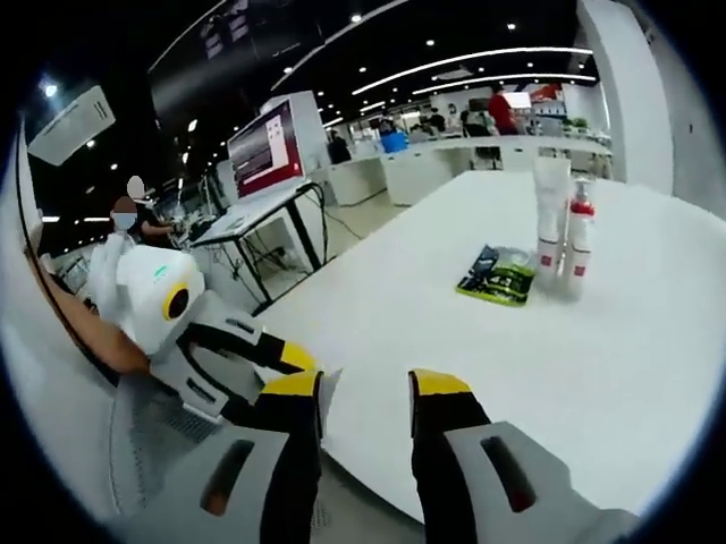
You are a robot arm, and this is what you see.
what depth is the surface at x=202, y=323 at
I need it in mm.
Somewhere near 160 mm.

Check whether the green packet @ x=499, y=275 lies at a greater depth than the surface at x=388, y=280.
No

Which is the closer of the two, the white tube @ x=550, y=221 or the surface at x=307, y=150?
The white tube @ x=550, y=221, I think.

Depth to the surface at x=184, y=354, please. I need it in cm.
I'd estimate 13.6 cm.

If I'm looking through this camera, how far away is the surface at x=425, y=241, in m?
0.549 m from the camera.

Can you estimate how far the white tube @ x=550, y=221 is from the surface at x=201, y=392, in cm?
roughly 40.6 cm

